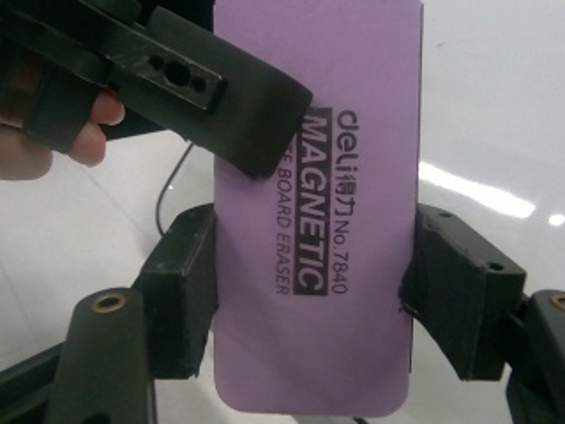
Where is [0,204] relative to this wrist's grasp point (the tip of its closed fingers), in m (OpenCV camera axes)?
(-0.240, -0.013, 0.199)

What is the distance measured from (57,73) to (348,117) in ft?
0.282

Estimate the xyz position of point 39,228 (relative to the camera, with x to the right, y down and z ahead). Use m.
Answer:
(-0.186, 0.013, 0.290)

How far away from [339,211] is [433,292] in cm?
2.6

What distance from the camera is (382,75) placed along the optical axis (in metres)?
0.087

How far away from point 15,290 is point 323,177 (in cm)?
23.8

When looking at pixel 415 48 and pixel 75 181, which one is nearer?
pixel 415 48

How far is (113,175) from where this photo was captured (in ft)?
1.227

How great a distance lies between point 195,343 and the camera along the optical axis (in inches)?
2.83

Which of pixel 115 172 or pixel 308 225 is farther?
pixel 115 172

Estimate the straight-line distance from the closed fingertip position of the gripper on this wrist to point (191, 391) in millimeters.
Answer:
128

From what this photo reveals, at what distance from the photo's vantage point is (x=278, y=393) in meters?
0.091

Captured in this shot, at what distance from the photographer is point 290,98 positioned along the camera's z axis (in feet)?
0.289

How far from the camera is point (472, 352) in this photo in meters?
0.067

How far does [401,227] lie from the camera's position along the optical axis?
8.8 cm

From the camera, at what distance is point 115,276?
257mm

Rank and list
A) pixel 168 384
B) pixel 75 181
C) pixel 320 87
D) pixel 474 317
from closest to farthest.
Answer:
pixel 474 317, pixel 320 87, pixel 168 384, pixel 75 181

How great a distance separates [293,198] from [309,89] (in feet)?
0.083

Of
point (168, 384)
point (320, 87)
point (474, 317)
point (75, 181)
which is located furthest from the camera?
point (75, 181)

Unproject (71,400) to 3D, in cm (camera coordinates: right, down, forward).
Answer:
(-2.5, 2.3, 4.5)

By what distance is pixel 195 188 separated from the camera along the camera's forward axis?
0.318 metres

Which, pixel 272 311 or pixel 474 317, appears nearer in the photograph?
pixel 474 317

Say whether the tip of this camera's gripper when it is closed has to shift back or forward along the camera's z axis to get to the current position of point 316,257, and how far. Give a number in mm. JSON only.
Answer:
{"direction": "back", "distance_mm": 24}

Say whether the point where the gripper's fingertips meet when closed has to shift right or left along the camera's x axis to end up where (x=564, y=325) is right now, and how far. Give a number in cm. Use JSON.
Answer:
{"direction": "right", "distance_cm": 3.5}

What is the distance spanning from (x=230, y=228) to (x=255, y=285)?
0.56 inches

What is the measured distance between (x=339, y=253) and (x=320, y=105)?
34mm

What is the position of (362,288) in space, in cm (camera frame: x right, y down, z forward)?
(1.8, 1.8, 8.8)
